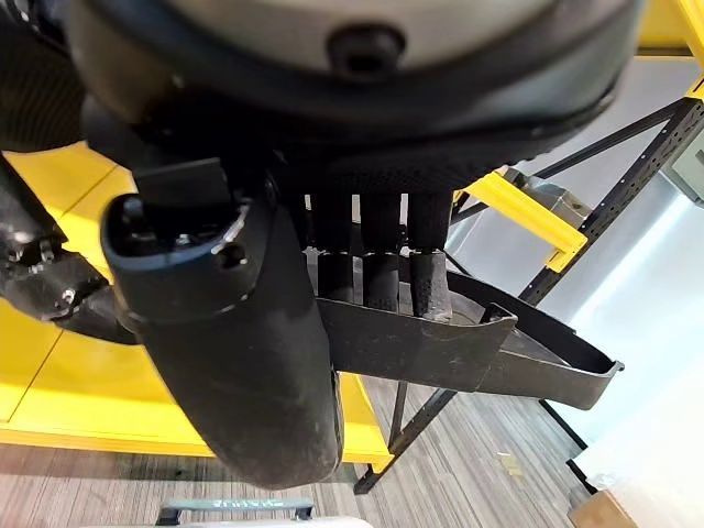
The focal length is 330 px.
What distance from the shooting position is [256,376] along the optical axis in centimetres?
6.6

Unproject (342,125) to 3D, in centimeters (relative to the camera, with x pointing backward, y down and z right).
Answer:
(-4.9, -2.2, -0.1)

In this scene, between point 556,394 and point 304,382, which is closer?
point 304,382

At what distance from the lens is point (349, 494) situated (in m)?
0.987

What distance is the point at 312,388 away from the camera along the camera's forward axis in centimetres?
7.6

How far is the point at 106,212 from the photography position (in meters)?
0.052

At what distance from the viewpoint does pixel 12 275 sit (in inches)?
4.93

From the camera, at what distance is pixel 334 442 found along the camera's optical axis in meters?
0.094

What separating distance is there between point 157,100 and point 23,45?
0.108 metres

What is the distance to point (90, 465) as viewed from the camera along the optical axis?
0.730 metres

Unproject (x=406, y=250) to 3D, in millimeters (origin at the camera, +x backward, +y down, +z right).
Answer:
(-124, -9, 20)

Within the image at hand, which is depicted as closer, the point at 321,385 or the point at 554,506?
the point at 321,385

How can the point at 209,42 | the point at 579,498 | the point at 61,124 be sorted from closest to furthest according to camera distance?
1. the point at 209,42
2. the point at 61,124
3. the point at 579,498

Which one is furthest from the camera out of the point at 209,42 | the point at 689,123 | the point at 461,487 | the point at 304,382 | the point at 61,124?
the point at 461,487

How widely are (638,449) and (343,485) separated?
1418 millimetres

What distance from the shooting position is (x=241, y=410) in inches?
2.79

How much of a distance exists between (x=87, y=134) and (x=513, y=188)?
0.640m

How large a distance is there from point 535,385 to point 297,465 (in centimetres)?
9.6

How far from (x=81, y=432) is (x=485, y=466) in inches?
55.46

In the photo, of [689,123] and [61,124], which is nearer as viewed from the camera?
[61,124]

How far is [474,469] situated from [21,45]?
162.1 centimetres

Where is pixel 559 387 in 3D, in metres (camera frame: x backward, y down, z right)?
(-0.137, 0.047, 0.086)

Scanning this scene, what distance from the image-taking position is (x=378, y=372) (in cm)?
9.9
